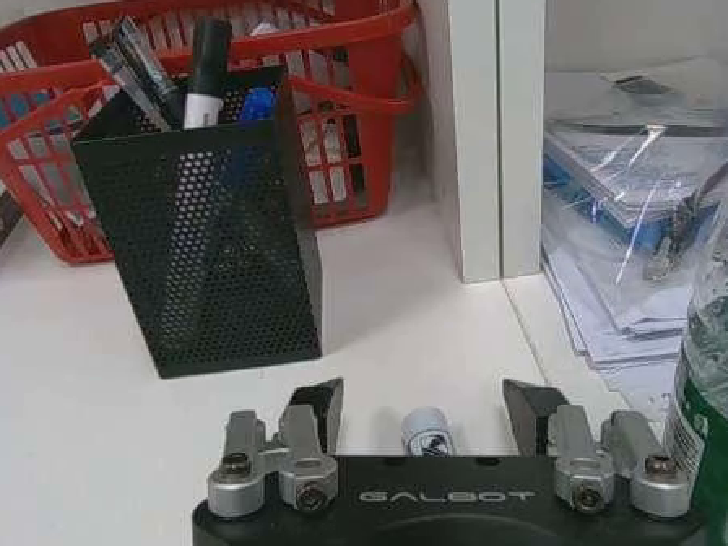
The range from the camera to the basket at (345,31) is twelve inches.
The marker at (424,431) lies at roughly eight inches from the camera.
In this image, the spot at pixel (127,364) is behind the pen cup at (215,231) by roughly two inches.
In the depth comparison of the spot at pixel (668,125) and the spot at pixel (715,265), the closer one is the spot at pixel (715,265).
The straight-line distance between the pen cup at (215,231) and the marker at (424,431) is four inches.
